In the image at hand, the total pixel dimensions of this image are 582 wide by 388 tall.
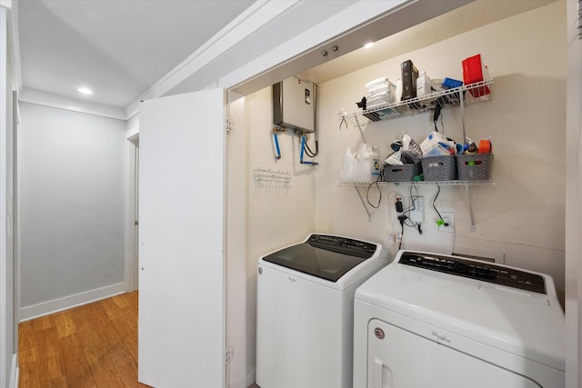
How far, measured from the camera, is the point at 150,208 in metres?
1.72

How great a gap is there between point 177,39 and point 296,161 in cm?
124

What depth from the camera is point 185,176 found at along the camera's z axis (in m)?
1.60

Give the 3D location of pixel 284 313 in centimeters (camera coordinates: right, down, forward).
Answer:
(-4, 76, 150)

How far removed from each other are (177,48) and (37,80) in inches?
66.7

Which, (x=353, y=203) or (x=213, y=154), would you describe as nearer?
(x=213, y=154)

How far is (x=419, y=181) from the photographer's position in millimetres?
1532

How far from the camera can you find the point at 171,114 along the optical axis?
1.66 m

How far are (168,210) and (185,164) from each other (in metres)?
0.35

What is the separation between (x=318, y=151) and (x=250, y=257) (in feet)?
3.90

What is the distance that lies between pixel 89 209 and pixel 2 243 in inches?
82.3

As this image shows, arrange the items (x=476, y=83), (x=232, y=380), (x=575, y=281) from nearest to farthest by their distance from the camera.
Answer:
(x=575, y=281) < (x=476, y=83) < (x=232, y=380)

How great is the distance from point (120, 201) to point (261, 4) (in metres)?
3.00

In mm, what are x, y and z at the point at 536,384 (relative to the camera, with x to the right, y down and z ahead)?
(820, 637, 787)

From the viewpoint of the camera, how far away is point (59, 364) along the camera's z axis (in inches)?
75.6

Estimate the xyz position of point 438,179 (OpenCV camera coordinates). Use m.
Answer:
(0.89, -0.09, 1.42)

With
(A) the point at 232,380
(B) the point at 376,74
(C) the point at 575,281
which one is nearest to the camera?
(C) the point at 575,281

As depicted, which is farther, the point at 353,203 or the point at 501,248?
the point at 353,203

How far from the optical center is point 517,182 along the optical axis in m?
1.39

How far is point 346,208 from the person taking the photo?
2.12 m

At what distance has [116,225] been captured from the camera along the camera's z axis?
311 centimetres

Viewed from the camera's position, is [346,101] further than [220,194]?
Yes

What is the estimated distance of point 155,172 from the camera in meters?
1.70
